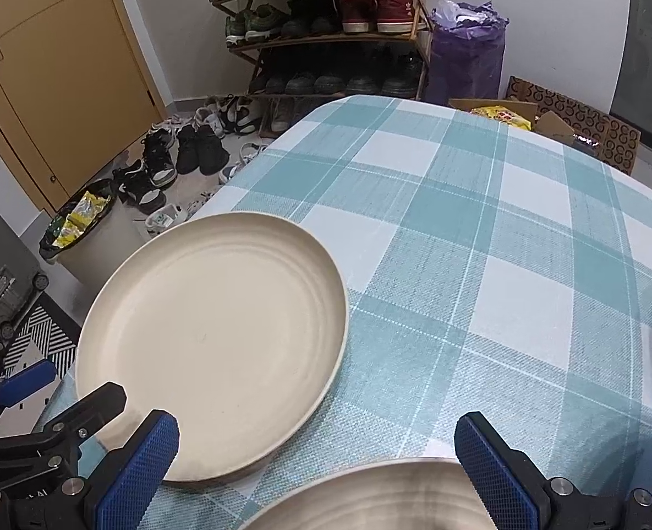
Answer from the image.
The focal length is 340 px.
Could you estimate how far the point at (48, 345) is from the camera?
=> 79.3 centimeters.
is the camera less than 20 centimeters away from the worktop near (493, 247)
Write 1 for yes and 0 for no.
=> 0
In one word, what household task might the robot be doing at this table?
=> Tidying
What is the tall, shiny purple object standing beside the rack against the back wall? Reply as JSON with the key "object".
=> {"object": "plastic bag"}
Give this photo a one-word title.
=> Tableware
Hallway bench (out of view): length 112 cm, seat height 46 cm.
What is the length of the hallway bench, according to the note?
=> The hallway bench is 112 cm long.
